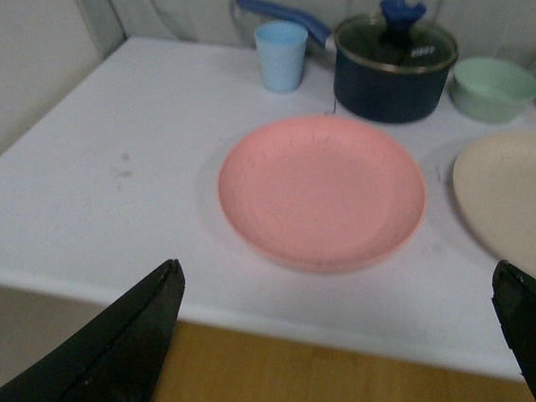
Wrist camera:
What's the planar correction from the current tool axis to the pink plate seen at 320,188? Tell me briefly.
Move the gripper 2.2 centimeters right and 16.0 centimeters down.

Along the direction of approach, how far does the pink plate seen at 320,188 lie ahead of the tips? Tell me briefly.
Approximately 30.7 centimeters.

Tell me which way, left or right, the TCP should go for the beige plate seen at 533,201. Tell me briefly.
Right, no doubt.

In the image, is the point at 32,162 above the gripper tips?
Yes.

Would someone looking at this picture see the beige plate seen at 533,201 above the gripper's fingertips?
Yes.

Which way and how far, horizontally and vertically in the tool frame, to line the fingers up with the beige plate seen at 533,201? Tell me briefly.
Shift 26.5 centimeters right and 16.5 centimeters down.

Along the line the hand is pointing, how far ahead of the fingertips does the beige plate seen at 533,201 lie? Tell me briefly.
28.5 centimeters from the fingertips.

